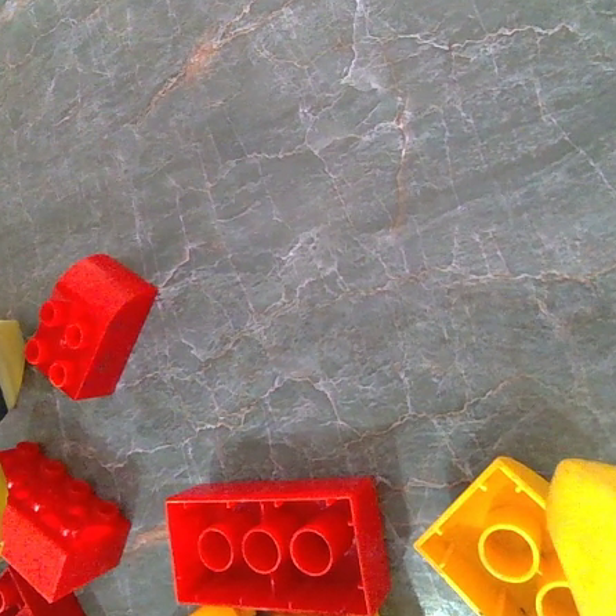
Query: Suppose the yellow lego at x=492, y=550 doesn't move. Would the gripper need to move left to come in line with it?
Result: No
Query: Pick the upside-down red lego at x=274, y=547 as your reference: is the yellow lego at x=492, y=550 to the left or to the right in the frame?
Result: Right
